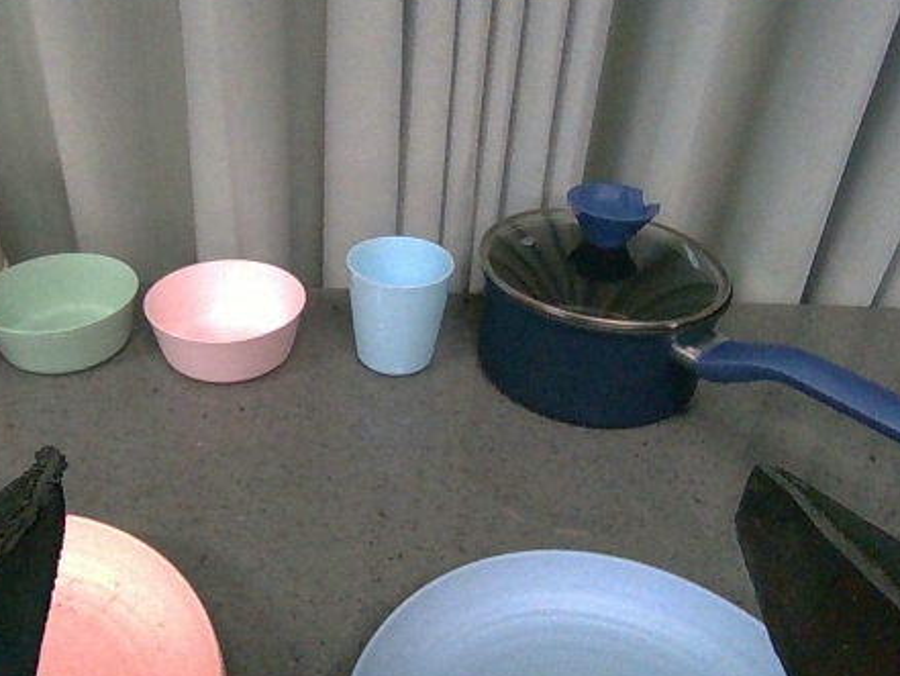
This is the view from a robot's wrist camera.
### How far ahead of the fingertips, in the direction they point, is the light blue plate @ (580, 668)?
approx. 16.7 centimeters

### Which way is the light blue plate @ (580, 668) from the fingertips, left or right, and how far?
right by 10.9 centimeters

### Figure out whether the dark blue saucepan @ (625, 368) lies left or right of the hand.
right

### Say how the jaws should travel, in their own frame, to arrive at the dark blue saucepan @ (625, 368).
right by 17.5 centimeters, down by 21.8 centimeters and forward by 34.4 centimeters

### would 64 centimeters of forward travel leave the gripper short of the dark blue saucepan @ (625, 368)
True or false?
false

